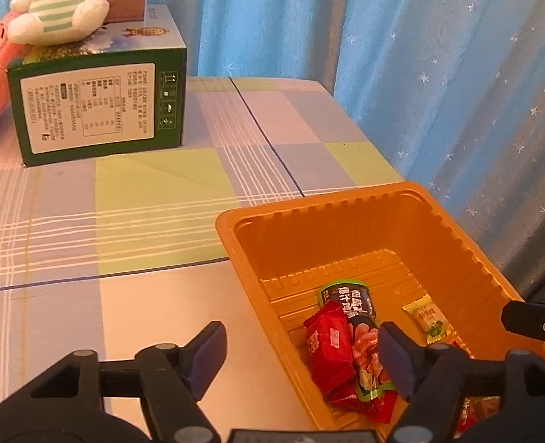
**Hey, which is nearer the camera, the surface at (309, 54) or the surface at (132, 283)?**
The surface at (132, 283).

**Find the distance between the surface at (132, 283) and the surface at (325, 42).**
533 mm.

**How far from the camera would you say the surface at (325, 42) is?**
616 mm.

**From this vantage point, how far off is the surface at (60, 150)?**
378 mm.

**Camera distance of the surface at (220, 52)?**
699 mm.

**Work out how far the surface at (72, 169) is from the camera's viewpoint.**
381 mm.

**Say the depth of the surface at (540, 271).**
1063 mm.

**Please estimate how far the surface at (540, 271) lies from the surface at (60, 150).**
1388 mm.

